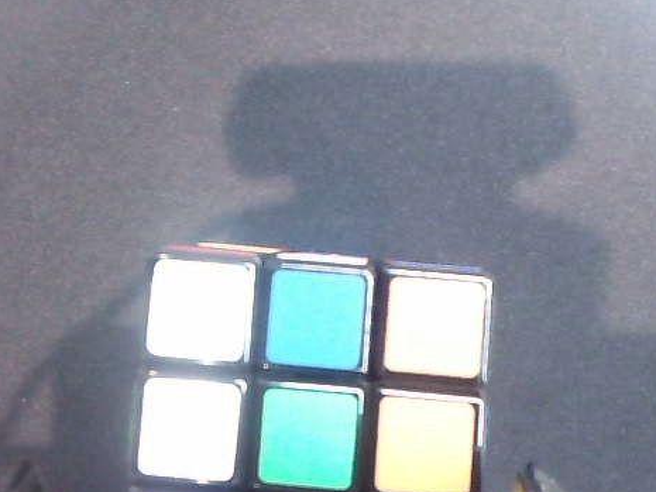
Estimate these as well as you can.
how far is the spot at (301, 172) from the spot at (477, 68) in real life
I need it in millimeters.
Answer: That's roughly 52 mm.
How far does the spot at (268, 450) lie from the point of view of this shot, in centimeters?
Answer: That's 10.5 cm.
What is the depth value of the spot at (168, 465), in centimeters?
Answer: Estimated at 10.5 cm.
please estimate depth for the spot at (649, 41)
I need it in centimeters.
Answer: I'd say 15.8 cm.
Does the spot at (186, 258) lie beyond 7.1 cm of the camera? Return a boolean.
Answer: True
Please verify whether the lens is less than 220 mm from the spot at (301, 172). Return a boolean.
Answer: True
